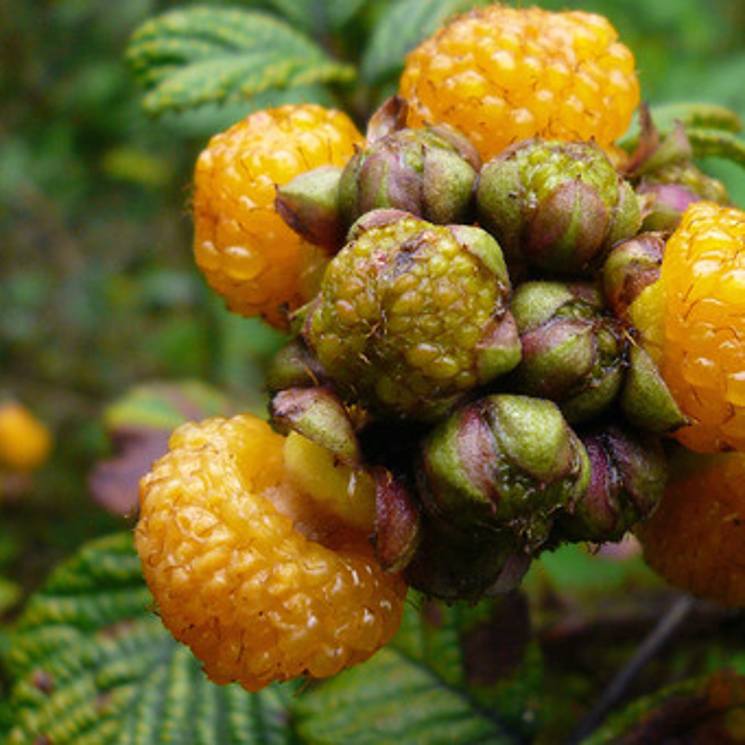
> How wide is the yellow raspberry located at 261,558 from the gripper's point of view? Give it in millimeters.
11 mm
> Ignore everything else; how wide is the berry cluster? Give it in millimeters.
28 mm wide.
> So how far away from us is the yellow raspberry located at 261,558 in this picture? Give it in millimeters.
About 59 mm from the camera.
